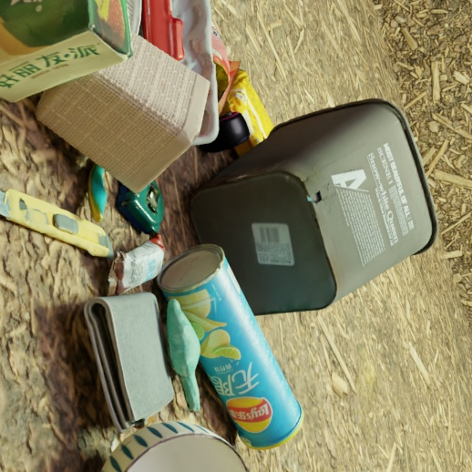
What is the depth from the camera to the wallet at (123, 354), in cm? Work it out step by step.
Edges: (112, 295), (145, 424)
Actual size across the view ~ 10.7 cm
Size in pixels = sqrt((145 - 112)**2 + (424 - 295)**2) = 133 px
Focal length ~ 840 px
Depth = focal length * actual size / size in pixels = 840 * 10.7 / 133 = 67.6 cm
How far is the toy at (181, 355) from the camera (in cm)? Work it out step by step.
Edges: (177, 299), (190, 411)
Actual size across the view ~ 10.1 cm
Size in pixels = sqrt((190 - 177)**2 + (411 - 299)**2) = 113 px
Depth = focal length * actual size / size in pixels = 840 * 10.1 / 113 = 75.1 cm
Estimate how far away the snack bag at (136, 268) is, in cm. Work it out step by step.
Edges: (108, 279), (164, 252)
Actual size across the view ~ 5.5 cm
Size in pixels = sqrt((164 - 108)**2 + (279 - 252)**2) = 62 px
Depth = focal length * actual size / size in pixels = 840 * 5.5 / 62 = 74.5 cm
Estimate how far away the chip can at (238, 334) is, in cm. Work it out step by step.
Edges: (183, 252), (279, 445)
Actual size across the view ~ 21.2 cm
Size in pixels = sqrt((279 - 183)**2 + (445 - 252)**2) = 216 px
Depth = focal length * actual size / size in pixels = 840 * 21.2 / 216 = 82.4 cm
